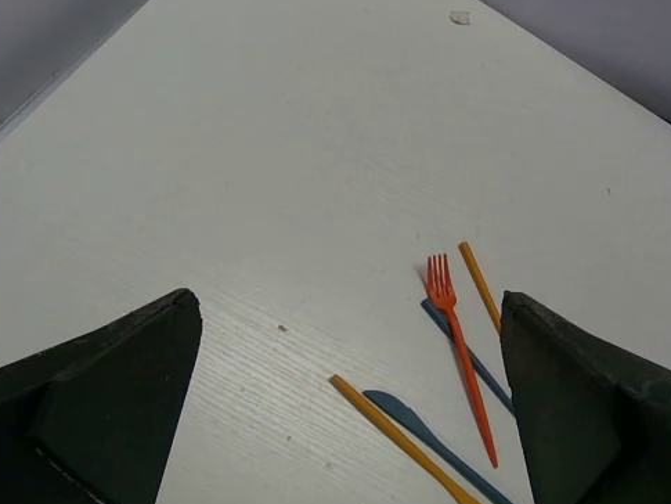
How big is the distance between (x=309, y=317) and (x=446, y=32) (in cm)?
38.7

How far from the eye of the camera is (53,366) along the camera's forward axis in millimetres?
94

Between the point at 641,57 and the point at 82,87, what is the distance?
623 mm

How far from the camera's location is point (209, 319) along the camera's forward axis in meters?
0.41

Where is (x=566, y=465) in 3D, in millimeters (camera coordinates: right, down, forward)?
(42, 39, 97)

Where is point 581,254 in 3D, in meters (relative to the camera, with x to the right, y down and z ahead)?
(0.253, 0.002, 0.543)

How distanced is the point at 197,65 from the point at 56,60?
116 millimetres

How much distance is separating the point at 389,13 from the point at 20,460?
24.04 inches

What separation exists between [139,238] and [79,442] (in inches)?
13.60

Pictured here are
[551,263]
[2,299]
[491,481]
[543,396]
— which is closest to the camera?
[543,396]

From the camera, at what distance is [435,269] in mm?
481

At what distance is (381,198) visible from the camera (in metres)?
0.50

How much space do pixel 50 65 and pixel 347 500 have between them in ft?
1.39

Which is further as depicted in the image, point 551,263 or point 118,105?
point 551,263

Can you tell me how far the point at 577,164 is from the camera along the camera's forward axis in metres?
0.59

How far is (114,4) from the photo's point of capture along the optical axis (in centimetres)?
50.8

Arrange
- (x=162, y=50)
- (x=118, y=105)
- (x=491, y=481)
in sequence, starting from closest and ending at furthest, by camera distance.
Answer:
(x=491, y=481)
(x=118, y=105)
(x=162, y=50)

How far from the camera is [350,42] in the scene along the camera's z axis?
0.56 m

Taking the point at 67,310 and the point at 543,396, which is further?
the point at 67,310

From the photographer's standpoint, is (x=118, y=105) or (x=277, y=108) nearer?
(x=118, y=105)

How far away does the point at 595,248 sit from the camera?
0.55 metres

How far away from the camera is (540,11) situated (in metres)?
0.65

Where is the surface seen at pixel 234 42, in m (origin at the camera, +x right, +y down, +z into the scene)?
(-0.096, -0.201, 0.521)
